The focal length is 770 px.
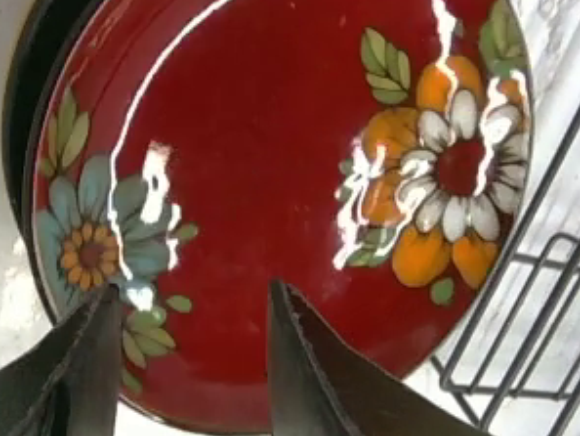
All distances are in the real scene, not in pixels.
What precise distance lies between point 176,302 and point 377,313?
0.067 meters

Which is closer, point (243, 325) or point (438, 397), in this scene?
point (243, 325)

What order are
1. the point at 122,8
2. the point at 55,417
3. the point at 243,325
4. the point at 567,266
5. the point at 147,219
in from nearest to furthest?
1. the point at 55,417
2. the point at 122,8
3. the point at 147,219
4. the point at 243,325
5. the point at 567,266

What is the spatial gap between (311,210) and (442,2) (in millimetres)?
69

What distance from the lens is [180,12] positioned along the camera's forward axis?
189 mm

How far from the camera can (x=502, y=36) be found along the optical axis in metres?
0.230

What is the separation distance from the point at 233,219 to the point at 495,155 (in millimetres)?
86

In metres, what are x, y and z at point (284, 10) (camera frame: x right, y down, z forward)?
(-0.002, -0.055, 0.204)

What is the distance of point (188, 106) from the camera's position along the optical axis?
201mm

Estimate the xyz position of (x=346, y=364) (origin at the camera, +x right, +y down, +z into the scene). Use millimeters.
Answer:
(7, 20, 104)

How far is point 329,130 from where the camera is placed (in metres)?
0.225

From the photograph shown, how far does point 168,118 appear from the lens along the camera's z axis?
0.199 m

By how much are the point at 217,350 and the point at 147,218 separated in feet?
0.157

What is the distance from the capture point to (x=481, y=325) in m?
0.348

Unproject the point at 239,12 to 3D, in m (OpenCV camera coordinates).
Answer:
(-0.013, -0.053, 0.198)

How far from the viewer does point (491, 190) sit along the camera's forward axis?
250mm

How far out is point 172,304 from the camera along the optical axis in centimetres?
21.5

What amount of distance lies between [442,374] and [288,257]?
0.464 feet

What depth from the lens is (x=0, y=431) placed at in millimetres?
77

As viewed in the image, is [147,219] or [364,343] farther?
[364,343]

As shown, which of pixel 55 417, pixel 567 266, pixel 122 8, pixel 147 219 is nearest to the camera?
pixel 55 417

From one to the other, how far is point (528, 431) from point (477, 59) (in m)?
0.242

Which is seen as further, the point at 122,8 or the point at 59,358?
the point at 122,8
